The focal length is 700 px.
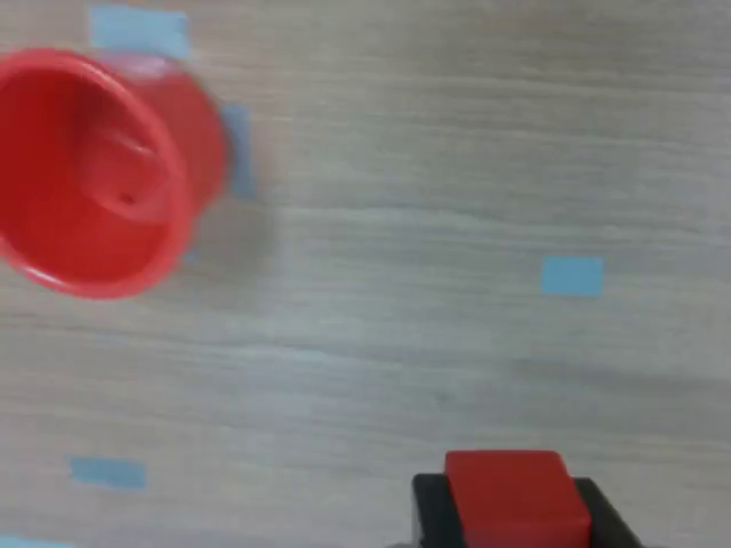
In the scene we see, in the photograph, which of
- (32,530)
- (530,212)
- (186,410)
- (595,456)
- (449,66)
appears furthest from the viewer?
(32,530)

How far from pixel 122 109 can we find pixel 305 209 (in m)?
0.093

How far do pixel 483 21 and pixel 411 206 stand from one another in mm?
85

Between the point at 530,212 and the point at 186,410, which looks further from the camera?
the point at 186,410

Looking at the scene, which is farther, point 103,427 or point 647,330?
point 103,427

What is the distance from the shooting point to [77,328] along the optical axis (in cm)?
38.3

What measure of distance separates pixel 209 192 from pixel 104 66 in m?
0.076

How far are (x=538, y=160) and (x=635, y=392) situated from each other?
13.0 centimetres

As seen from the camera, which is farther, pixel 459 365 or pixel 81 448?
pixel 81 448

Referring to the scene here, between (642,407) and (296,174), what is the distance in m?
0.206

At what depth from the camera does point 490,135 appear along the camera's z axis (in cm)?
30.4

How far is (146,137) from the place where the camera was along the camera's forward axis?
12.68 inches

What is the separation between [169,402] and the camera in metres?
0.395

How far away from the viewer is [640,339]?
336 millimetres

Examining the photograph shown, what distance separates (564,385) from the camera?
35.3cm

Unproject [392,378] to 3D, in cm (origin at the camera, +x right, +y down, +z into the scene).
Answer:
(1.5, 5.4, 36.6)

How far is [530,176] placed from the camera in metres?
0.309

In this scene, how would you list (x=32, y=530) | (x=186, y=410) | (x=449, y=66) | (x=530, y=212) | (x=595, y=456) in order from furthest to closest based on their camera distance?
(x=32, y=530), (x=186, y=410), (x=595, y=456), (x=530, y=212), (x=449, y=66)

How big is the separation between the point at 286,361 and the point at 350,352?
0.036 metres

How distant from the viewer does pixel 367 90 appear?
304mm

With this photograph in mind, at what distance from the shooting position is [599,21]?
0.279 m

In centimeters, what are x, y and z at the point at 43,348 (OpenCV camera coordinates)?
(-17.8, 4.0, 39.2)

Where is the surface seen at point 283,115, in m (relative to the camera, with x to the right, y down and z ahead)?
(-0.036, -0.072, 0.314)
